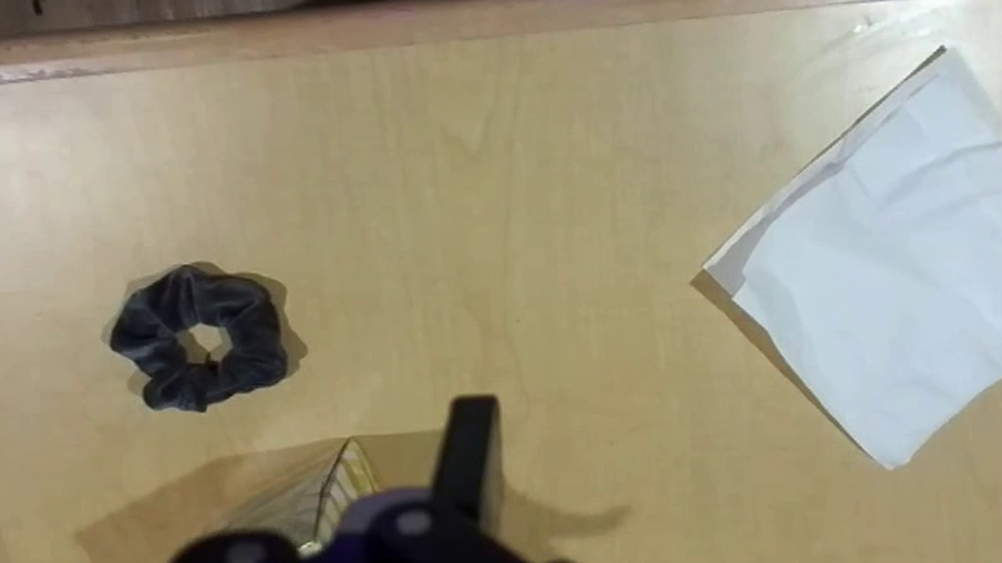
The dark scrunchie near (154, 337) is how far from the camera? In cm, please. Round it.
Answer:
59
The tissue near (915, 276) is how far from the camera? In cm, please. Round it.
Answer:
62
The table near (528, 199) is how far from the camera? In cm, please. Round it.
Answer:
59
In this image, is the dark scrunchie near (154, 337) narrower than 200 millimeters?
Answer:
Yes.
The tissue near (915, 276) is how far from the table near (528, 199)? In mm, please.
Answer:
258
